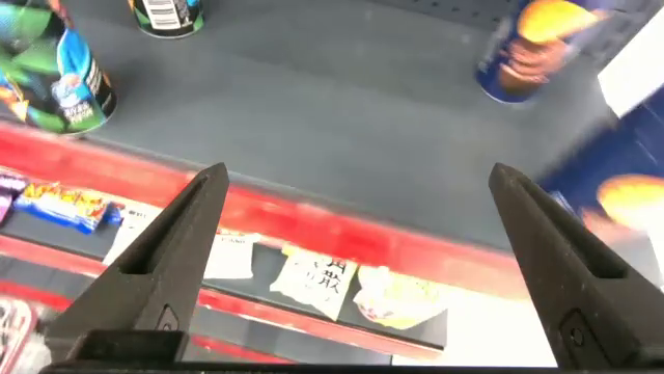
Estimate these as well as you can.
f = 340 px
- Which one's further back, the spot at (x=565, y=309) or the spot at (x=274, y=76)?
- The spot at (x=274, y=76).
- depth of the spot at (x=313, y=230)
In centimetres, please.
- 25.1 cm.
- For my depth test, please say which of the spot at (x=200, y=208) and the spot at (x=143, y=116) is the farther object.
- The spot at (x=143, y=116).
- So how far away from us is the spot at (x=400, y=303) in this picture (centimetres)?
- 54.9 cm.
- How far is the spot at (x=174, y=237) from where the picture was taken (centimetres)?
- 8.9 cm.
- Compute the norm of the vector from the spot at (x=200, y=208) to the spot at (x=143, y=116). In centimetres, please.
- 21.9 cm.
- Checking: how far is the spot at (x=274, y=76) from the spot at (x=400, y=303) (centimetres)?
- 40.5 cm.
